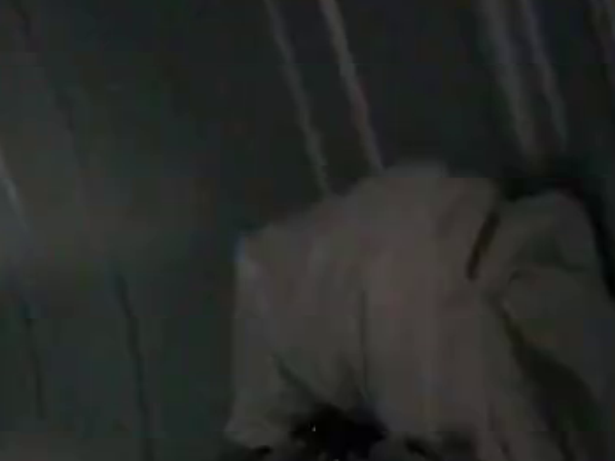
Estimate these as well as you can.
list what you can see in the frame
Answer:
pale cloth, dark striped surface, small black object
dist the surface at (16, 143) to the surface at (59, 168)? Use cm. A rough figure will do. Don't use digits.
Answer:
Two centimetres
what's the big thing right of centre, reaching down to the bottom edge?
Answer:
crumpled pale cloth
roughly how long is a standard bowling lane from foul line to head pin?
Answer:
It's about 18.3 metres, or 60 feet.
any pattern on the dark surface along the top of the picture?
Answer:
Yes, it has pale, slanted stripes running down it.
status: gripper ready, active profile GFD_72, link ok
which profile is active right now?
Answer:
The active profile is GFD_72.
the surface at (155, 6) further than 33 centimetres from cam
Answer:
No
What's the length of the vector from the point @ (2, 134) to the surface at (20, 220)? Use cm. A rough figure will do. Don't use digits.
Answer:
Four centimetres
